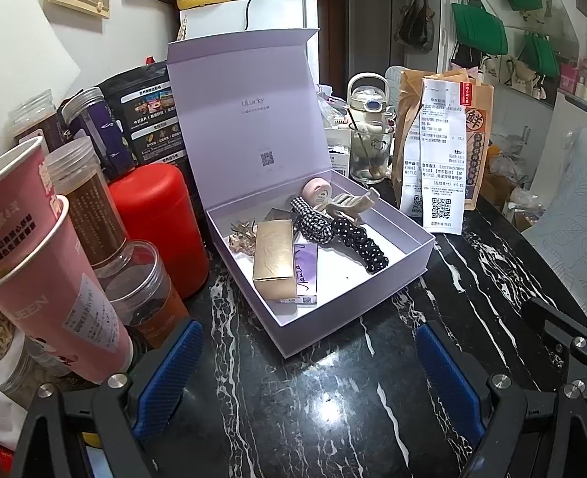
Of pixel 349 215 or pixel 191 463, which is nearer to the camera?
pixel 191 463

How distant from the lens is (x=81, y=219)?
18.7cm

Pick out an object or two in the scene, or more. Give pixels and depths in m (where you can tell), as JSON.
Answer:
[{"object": "open box", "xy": [406, 243]}, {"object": "gold carton", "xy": [274, 260], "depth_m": 0.311}]

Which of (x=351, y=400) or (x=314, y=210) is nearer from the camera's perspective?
(x=351, y=400)

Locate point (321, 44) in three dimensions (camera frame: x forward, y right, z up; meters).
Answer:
(3.210, 0.353, 2.650)

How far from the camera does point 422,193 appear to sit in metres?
0.401

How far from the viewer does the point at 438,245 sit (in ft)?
1.306

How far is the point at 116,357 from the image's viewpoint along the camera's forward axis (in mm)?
172

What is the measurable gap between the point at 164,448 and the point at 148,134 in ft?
1.231

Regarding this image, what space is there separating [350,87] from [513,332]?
0.551 m

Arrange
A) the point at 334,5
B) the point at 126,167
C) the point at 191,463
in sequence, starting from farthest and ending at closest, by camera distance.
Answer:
1. the point at 334,5
2. the point at 126,167
3. the point at 191,463

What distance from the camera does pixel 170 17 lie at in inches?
33.04

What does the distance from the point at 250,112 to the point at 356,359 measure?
1.169 ft

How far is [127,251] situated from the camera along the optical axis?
23.7 cm

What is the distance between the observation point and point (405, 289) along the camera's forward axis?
1.114ft

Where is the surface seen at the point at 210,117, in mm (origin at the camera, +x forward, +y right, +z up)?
(363, -118, 170)

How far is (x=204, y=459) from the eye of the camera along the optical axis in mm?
194

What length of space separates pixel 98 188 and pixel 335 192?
0.375 metres
